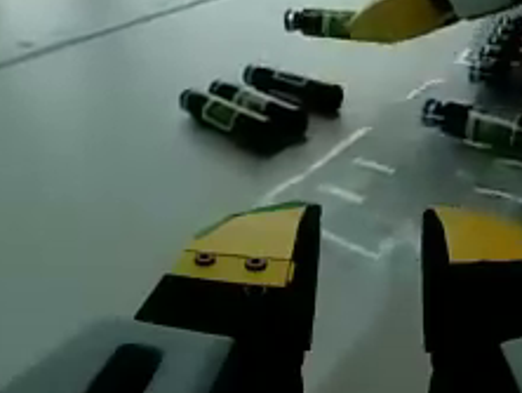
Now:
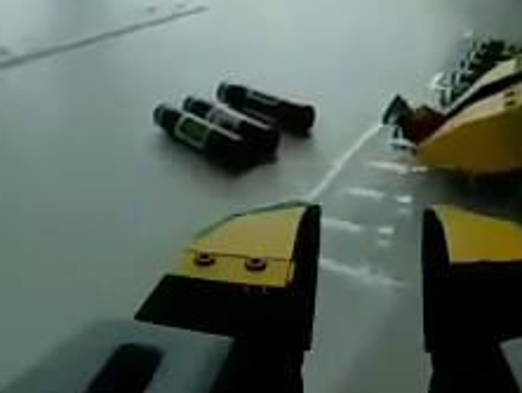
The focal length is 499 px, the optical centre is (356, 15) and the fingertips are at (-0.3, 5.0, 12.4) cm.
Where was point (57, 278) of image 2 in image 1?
[80, 267]
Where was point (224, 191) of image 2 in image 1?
[253, 172]
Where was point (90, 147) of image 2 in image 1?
[112, 135]
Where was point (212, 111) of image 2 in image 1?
[239, 94]
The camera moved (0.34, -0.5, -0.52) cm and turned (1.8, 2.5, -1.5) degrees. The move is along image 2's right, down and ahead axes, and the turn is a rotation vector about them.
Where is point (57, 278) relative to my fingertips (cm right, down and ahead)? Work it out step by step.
Same point in image 1: (80, 267)
Lens distortion: too large to triangulate
Depth by eye ≈ 17.5 cm
Right of the camera ≈ -13.7 cm
Down from the camera ≈ 12.1 cm
From the fingertips = (right, down, depth) − fingertips = (-13.7, 12.1, 17.5) − (-0.3, 5.0, 12.4) = (-13.4, 7.1, 5.1) cm
Between the fingers? no
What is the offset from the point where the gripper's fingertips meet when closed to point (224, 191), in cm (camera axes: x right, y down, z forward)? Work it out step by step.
Same point in image 1: (253, 172)
Lens distortion: too large to triangulate
Depth by eye ≈ 25.2 cm
Right of the camera ≈ -7.1 cm
Down from the camera ≈ 9.6 cm
From the fingertips = (right, down, depth) − fingertips = (-7.1, 9.6, 25.2) − (-0.3, 5.0, 12.4) = (-6.8, 4.6, 12.8) cm
Between the fingers? no
